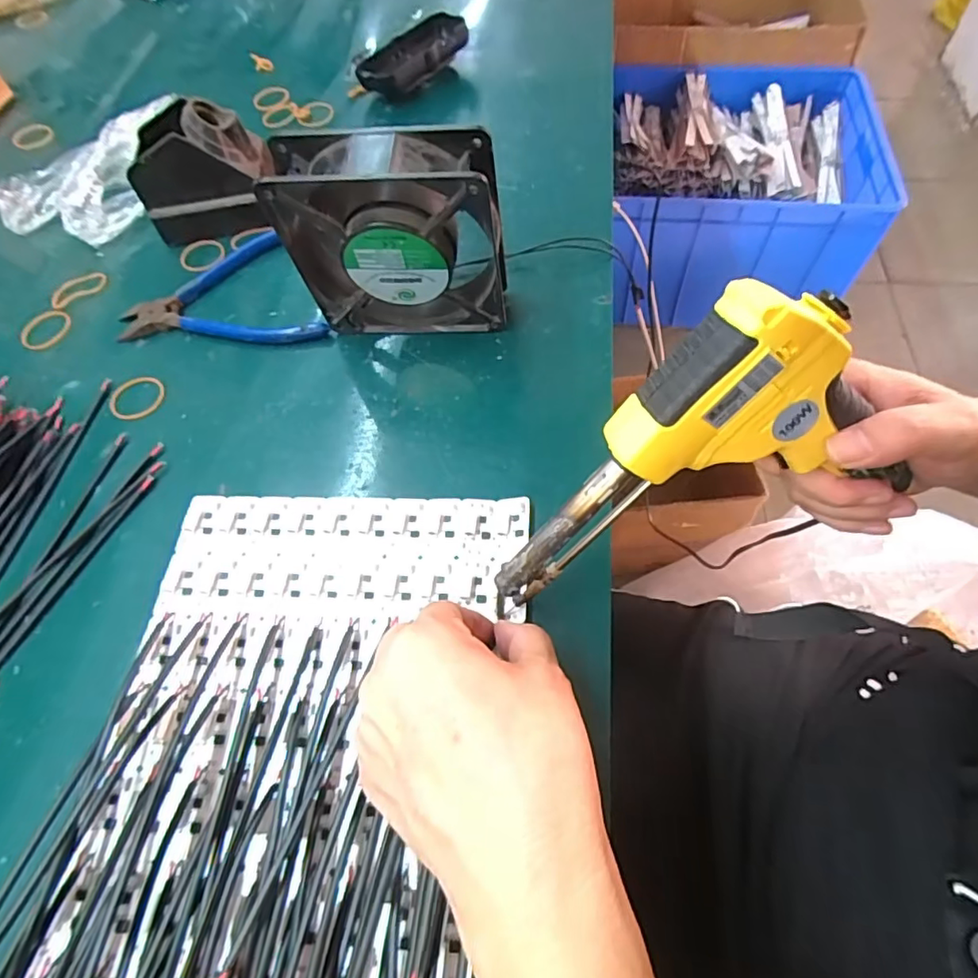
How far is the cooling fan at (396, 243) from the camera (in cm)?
32.8
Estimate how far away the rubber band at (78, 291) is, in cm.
41.4
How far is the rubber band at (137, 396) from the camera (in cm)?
35.5
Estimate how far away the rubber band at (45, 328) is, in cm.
40.0
